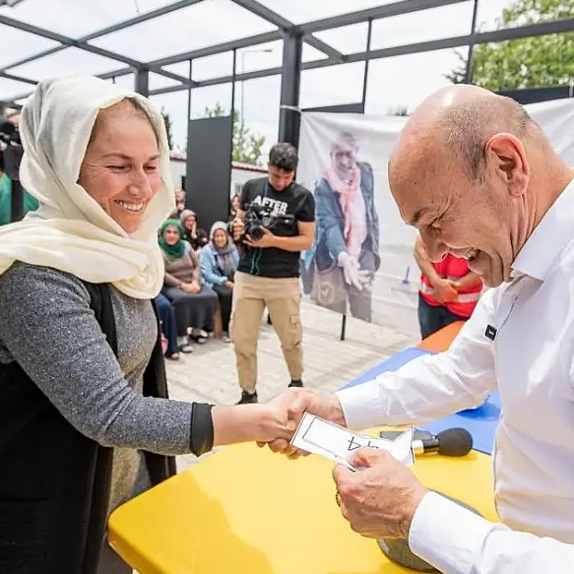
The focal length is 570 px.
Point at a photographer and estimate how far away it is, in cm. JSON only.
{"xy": [271, 267], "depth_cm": 366.2}
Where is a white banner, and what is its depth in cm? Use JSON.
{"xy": [381, 205], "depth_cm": 491.4}
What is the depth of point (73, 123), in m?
1.383
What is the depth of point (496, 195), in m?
1.143
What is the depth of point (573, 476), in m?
1.100
